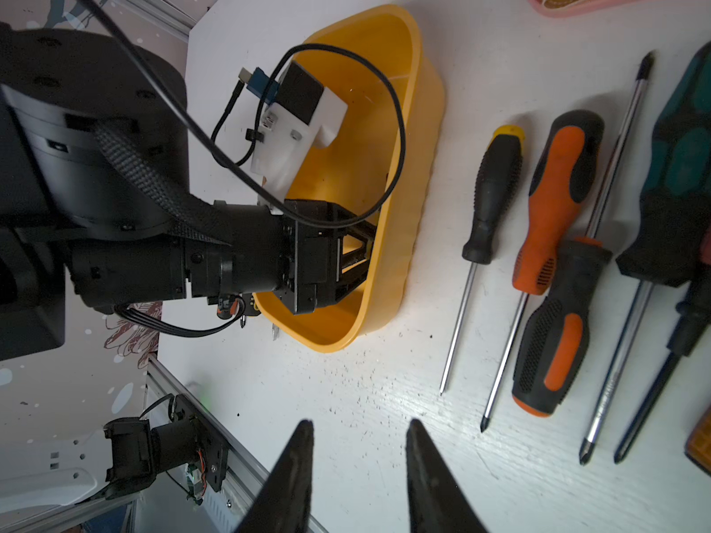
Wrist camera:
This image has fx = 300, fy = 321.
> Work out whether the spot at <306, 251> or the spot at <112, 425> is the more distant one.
spot at <112, 425>
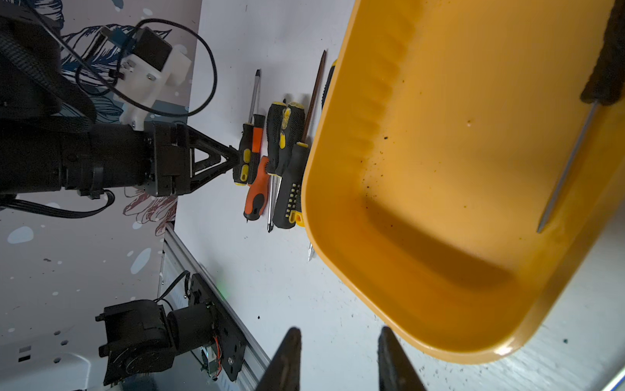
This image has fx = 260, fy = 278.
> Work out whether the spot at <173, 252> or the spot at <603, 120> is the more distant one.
spot at <173, 252>
